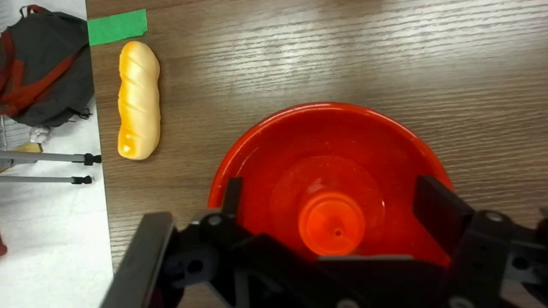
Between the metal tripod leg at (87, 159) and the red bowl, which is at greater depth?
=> the metal tripod leg
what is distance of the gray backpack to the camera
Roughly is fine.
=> 0.92 m
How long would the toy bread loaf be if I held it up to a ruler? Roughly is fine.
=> 0.10 m
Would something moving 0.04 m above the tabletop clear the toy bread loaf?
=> yes
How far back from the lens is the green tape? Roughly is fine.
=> 0.29 m
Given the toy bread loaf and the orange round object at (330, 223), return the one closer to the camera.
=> the orange round object
